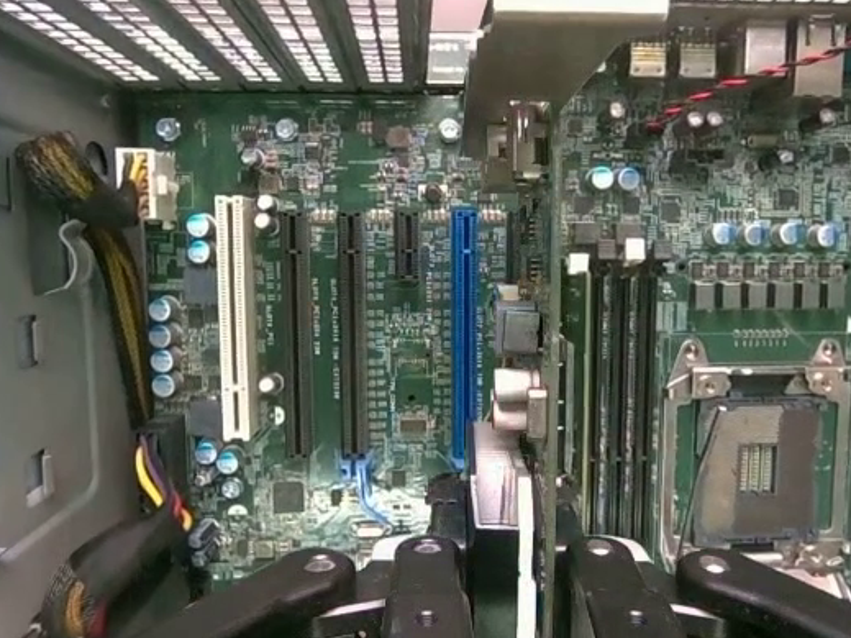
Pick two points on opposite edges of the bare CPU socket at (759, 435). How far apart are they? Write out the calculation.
True size: about 7.6 cm
Edge pixels: (755, 550), (762, 363)
Size in pixels = sqrt((762 - 755)^2 + (550 - 363)^2) = 187 px
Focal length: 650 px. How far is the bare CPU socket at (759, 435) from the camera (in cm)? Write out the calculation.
Depth = focal length * true size / size in pixels = 650 * 7.6 / 187 = 26.4 cm
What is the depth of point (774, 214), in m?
0.246
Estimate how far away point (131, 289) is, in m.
0.219
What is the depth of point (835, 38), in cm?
21.2
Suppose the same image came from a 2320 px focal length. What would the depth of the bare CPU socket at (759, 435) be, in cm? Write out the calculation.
Depth = focal length * true size / size in pixels = 2320 * 7.6 / 187 = 94.3 cm
